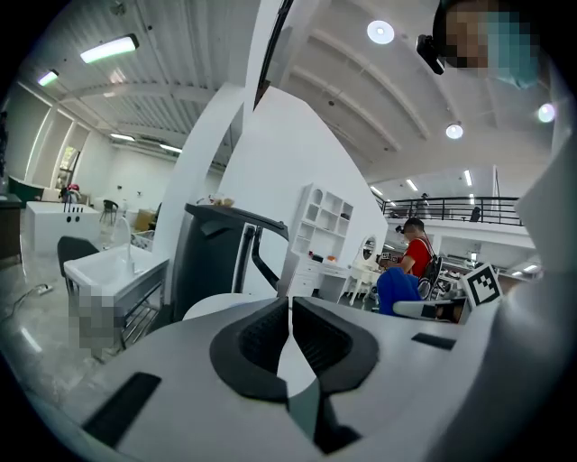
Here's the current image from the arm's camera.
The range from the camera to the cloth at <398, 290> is 20 centimetres.
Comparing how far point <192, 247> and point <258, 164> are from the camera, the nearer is point <192, 247>.
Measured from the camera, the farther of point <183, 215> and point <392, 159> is point <392, 159>.
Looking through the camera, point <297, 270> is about 179 centimetres away.
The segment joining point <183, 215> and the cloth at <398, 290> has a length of 138 centimetres.
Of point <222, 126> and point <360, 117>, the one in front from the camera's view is point <222, 126>.
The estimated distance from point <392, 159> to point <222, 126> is 638 centimetres.
